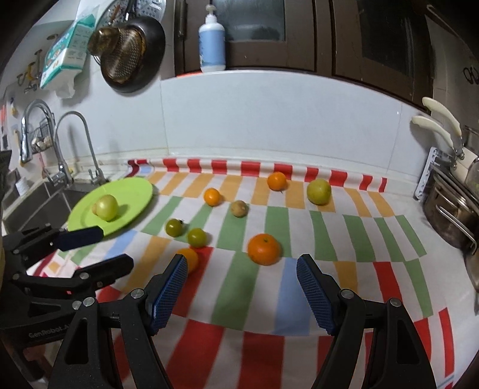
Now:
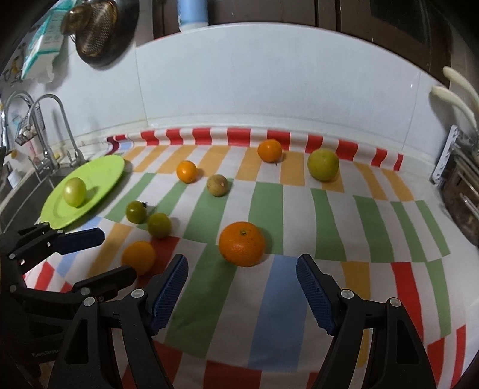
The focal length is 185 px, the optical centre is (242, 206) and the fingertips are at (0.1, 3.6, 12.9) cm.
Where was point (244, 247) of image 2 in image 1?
[267, 251]
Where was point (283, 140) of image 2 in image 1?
[287, 172]
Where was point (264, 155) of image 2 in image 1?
[272, 185]
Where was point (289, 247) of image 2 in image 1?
[295, 252]
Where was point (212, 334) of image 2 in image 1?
[246, 313]
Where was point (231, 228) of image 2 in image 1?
[256, 238]
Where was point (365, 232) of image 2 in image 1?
[352, 240]
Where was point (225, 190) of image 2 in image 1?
[245, 212]
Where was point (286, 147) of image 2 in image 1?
[289, 177]
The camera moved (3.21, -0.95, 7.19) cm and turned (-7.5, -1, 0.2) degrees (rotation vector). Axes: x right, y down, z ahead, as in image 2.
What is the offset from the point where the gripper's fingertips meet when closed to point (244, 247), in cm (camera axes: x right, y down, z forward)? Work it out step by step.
In image 1: (267, 251)
Lens distortion: small
Corrected for the turn = (267, 251) rotated by (7.5, 1, -0.2) degrees = (270, 226)
Parallax in x = 270 − 244 = 26 px
Pixels from centre = 270 − 242 = 28 px
Depth = (focal length × move right − pixels from centre × move ahead) ÷ parallax = (185 × 3.21 − 28 × 7.19) ÷ 26 = (593.85 − 201.32) ÷ 26 = 392.53 ÷ 26 = 15.1 cm
Right of the camera ≈ 0.2 cm
Down from the camera ≈ 3.5 cm
From the fingertips = (right, down, depth) − fingertips = (0.2, 3.5, 15.1) − (0.1, 3.6, 12.9) = (0.1, -0.1, 2.2) cm
If I closed now, would that point be between the fingertips? no
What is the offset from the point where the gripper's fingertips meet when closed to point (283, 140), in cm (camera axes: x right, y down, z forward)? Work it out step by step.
In image 1: (287, 172)
Lens distortion: small
Corrected for the turn = (287, 172) rotated by (7.5, 1, -0.2) degrees = (292, 146)
Parallax in x = 292 − 283 = 9 px, too small to triangulate
Depth by eye ≈ 31.7 cm
Right of the camera ≈ 7.7 cm
Down from the camera ≈ -11.9 cm
From the fingertips = (right, down, depth) − fingertips = (7.7, -11.9, 31.7) − (0.1, 3.6, 12.9) = (7.6, -15.5, 18.8) cm
If I closed now, would that point be between the fingertips? no
